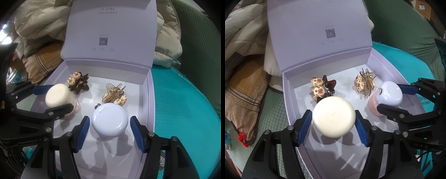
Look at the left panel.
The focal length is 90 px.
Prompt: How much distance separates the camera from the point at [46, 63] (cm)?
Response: Approximately 21.7 centimeters.

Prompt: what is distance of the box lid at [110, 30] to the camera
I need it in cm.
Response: Close to 14.0 centimeters.

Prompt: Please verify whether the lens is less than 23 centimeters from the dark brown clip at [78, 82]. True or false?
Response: true

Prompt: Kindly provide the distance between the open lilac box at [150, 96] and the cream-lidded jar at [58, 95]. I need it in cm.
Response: They're about 15.4 centimeters apart.

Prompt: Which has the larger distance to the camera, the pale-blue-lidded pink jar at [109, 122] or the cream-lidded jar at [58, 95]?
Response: The cream-lidded jar is further.

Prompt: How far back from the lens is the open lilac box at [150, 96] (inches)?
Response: Close to 5.3 inches.

